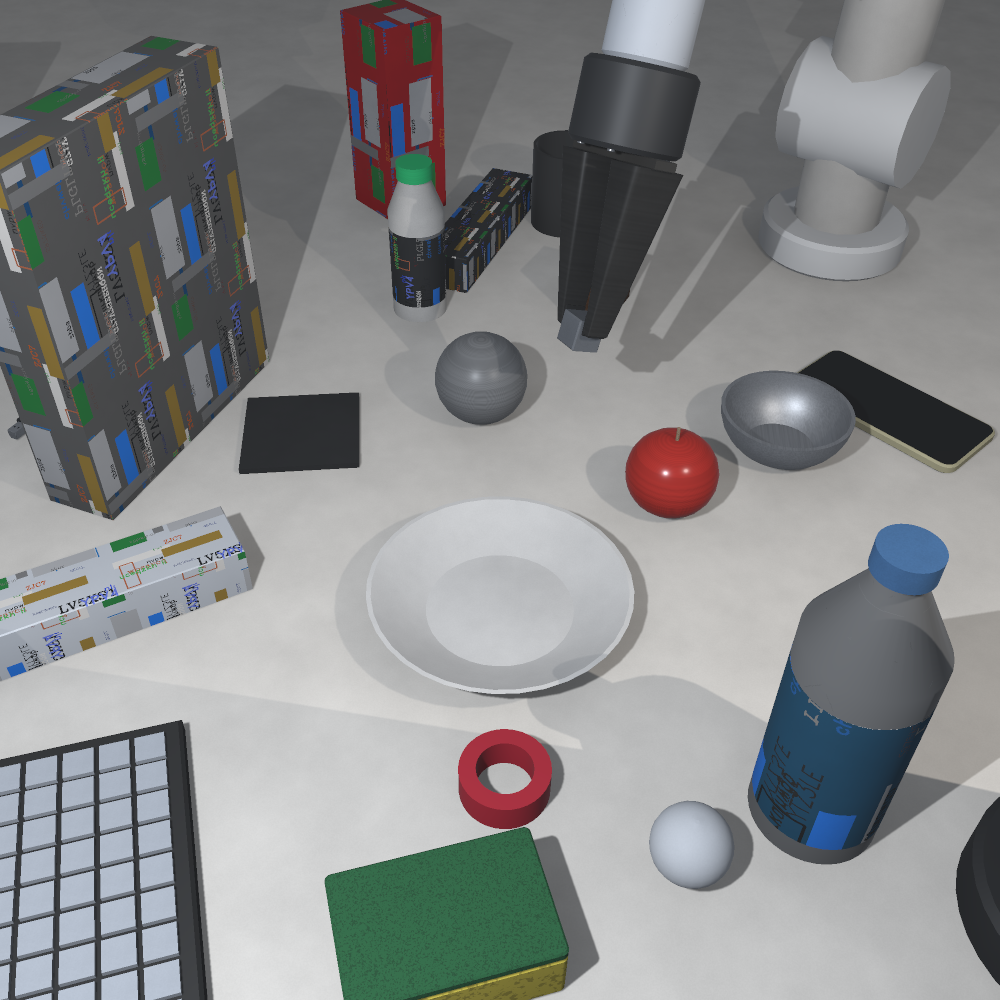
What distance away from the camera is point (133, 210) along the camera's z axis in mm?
673

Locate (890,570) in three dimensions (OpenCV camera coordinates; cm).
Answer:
(16.3, 2.9, 43.8)

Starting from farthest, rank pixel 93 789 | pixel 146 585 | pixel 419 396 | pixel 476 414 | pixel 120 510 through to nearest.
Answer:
pixel 419 396 → pixel 476 414 → pixel 120 510 → pixel 146 585 → pixel 93 789

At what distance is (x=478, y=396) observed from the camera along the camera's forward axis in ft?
2.56

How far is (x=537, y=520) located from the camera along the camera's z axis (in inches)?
28.28

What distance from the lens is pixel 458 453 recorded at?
79.9cm

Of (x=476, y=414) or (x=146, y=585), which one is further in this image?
(x=476, y=414)

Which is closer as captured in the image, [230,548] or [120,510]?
[230,548]

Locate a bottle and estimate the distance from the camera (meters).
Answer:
[854,701], 0.465 meters

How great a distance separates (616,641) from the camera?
63.1 cm

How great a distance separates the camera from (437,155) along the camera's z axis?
105.5 centimetres

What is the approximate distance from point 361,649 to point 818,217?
0.62 metres

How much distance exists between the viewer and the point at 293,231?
1.05 meters

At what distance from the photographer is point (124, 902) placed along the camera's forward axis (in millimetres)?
515

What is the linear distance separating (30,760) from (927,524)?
600 millimetres

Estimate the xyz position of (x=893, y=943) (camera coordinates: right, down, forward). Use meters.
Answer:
(0.195, 0.220, 0.522)

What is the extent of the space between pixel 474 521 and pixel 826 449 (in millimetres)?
257

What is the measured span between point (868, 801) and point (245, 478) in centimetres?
48.0
